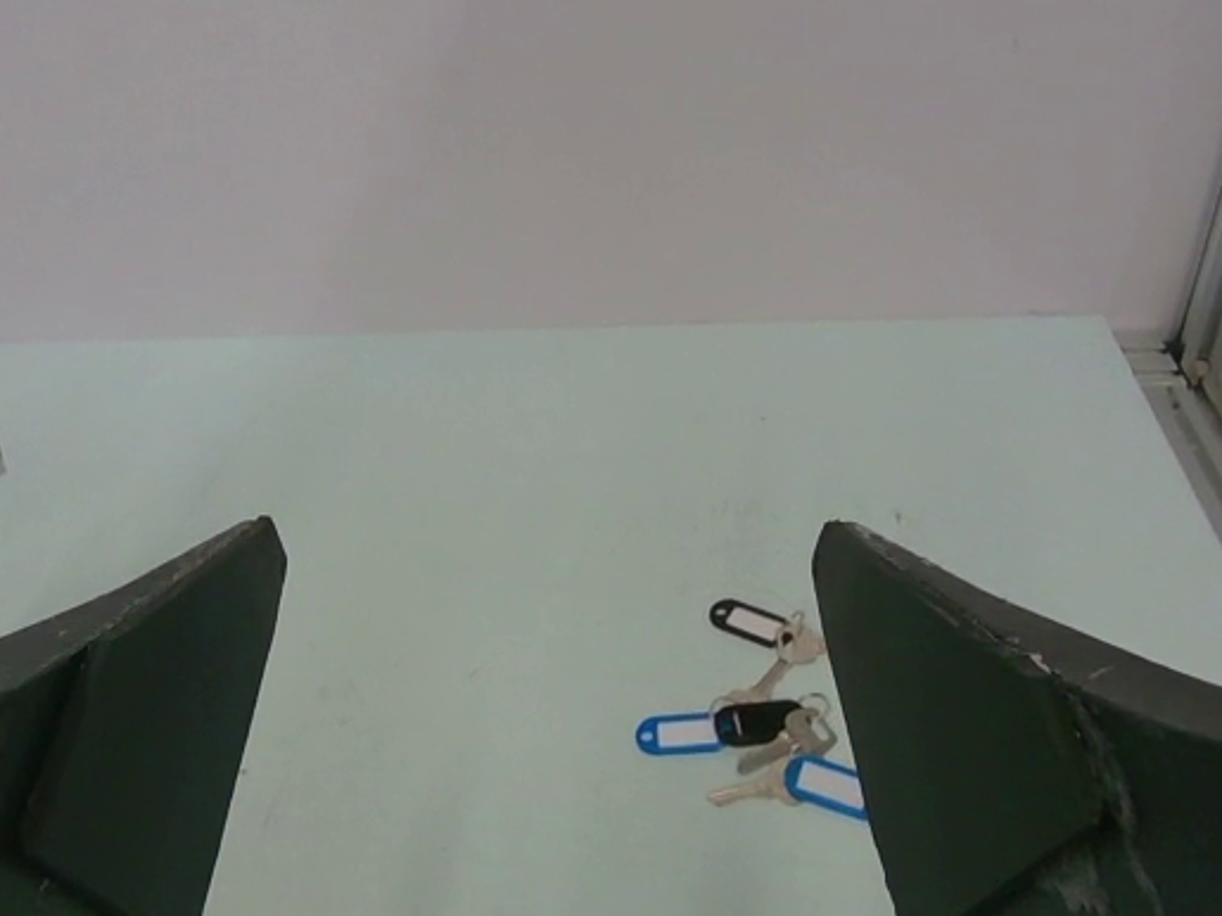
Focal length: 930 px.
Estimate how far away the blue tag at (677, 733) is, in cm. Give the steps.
Real span ≈ 4.0 cm
Edges: (636, 736), (714, 732)
Span in pixels = sqrt((714 - 636)^2 + (736 - 732)^2) = 78 px
Distance from the camera = focal length * real span / span in pixels = 930 * 4.0 / 78 = 47.7 cm
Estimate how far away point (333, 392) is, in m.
0.786
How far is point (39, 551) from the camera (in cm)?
67.3
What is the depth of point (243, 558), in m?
0.131
